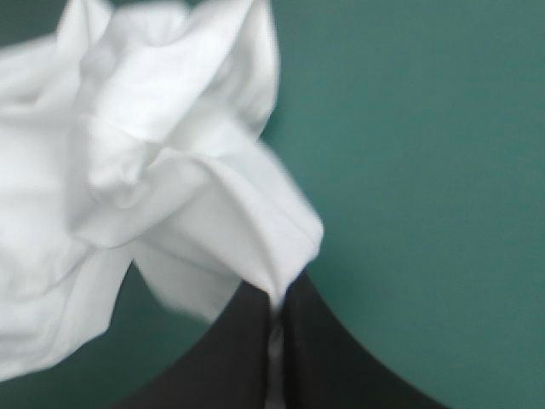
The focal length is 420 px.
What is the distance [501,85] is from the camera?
242mm

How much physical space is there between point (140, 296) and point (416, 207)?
17.3 centimetres

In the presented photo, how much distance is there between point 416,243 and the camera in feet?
0.812

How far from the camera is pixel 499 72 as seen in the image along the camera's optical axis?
242mm

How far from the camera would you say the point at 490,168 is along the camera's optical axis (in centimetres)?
24.4

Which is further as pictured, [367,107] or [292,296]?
[367,107]

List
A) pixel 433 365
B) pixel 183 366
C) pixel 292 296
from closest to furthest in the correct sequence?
1. pixel 183 366
2. pixel 292 296
3. pixel 433 365

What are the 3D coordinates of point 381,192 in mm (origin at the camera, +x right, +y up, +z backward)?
(64, -4, -248)

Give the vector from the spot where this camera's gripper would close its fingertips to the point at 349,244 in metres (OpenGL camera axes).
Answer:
(0.045, -0.004, -0.128)

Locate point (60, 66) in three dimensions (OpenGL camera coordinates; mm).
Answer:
(-128, 71, -256)

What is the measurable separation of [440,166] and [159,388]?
219 millimetres

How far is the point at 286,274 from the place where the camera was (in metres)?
0.109

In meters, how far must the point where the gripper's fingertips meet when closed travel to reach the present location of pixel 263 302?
0.028

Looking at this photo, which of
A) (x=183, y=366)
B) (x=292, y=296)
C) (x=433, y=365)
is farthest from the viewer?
(x=433, y=365)

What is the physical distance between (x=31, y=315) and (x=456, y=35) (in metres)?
0.296

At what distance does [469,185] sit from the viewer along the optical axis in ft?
0.804

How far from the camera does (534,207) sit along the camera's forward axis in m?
0.243

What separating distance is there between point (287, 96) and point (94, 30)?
0.398 ft

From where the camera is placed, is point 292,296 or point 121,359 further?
point 121,359

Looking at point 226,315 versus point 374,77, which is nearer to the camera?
point 226,315

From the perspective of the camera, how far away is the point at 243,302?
0.095m

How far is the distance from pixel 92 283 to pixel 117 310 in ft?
0.075

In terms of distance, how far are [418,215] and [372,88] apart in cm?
7.9

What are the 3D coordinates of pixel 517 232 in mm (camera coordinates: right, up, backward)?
(141, -27, -244)

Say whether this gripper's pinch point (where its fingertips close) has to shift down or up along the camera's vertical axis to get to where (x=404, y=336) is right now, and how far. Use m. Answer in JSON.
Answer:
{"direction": "down", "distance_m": 0.056}

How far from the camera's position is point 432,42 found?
0.799 ft

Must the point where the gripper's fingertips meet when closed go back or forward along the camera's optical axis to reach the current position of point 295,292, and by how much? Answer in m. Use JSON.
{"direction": "back", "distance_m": 0.022}
